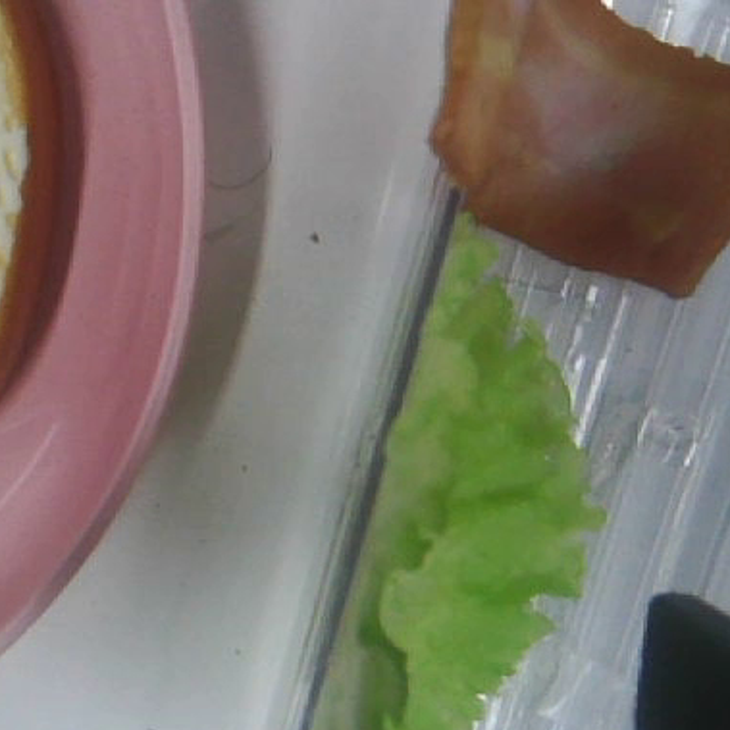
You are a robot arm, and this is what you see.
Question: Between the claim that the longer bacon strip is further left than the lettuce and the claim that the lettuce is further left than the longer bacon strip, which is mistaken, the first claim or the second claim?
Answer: The first claim.

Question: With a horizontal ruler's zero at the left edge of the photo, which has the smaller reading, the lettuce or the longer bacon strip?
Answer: The lettuce.

